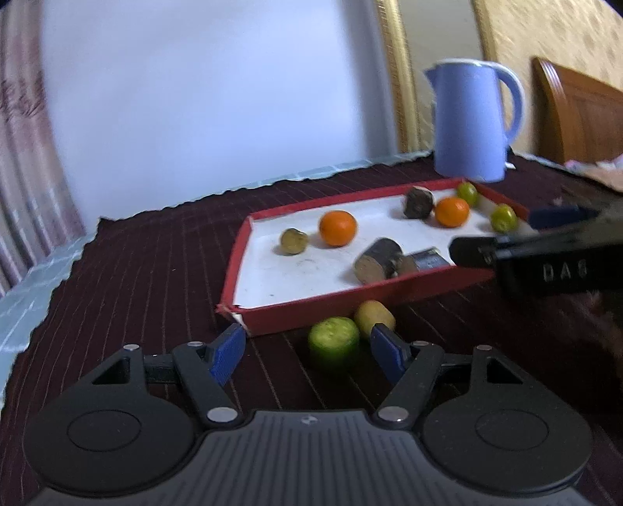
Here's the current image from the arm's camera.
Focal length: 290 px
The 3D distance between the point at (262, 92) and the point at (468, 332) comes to 33.9 inches.
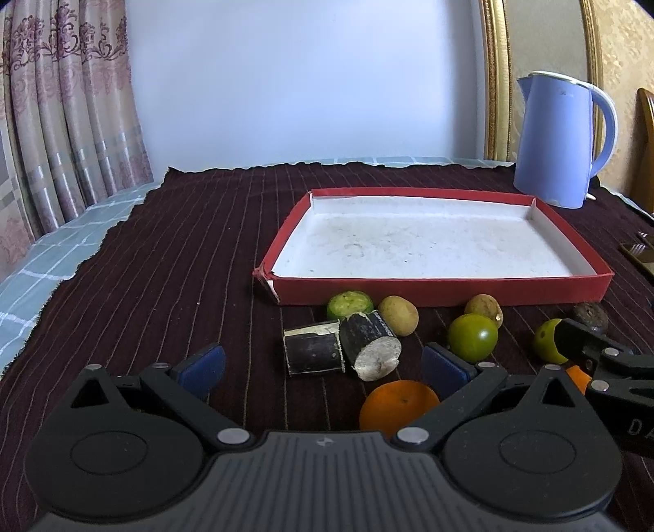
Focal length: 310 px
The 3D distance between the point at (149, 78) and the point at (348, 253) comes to 43.7 inches.
